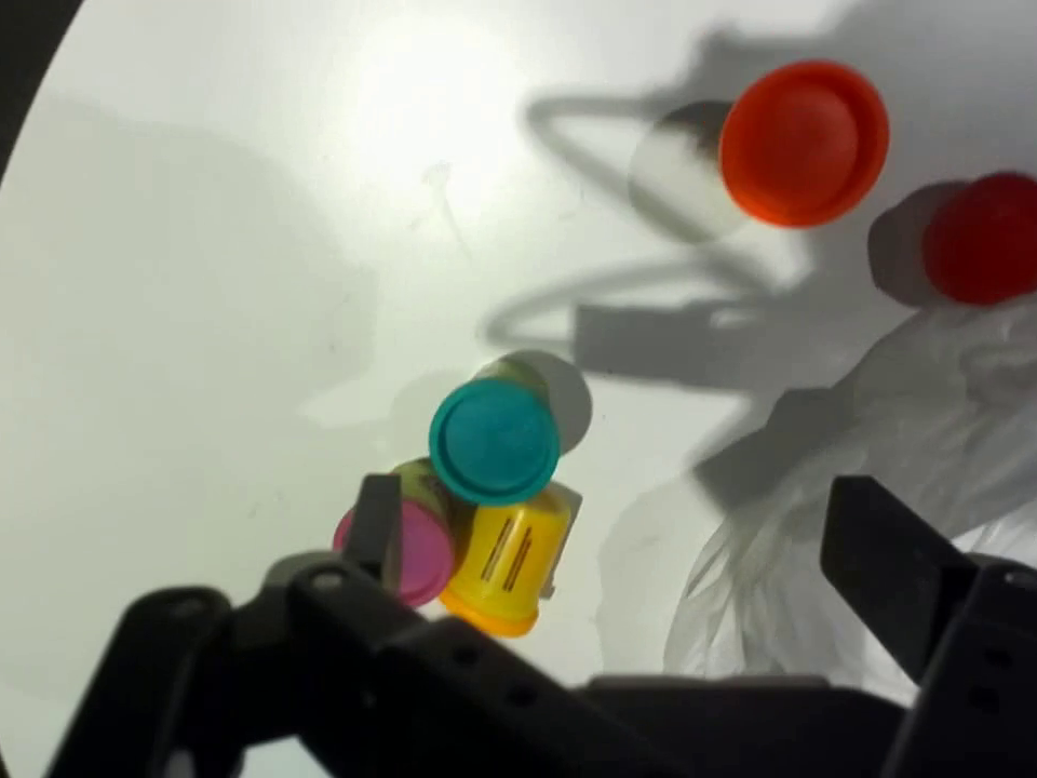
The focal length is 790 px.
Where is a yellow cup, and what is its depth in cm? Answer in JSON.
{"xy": [513, 538], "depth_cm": 33.3}
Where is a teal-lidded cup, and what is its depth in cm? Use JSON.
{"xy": [494, 433], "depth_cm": 30.9}
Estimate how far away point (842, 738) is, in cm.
8.7
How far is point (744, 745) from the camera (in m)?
0.087
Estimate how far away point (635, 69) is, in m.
0.307
